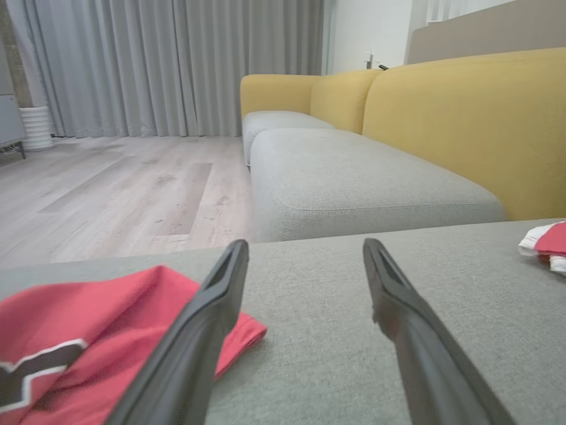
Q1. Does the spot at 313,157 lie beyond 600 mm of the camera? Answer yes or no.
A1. yes

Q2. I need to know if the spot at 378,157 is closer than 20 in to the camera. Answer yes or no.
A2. no

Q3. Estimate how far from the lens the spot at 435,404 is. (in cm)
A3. 6 cm

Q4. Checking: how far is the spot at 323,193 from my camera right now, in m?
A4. 0.60 m

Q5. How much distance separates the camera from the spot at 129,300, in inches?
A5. 8 in

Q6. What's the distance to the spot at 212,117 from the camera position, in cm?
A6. 345 cm

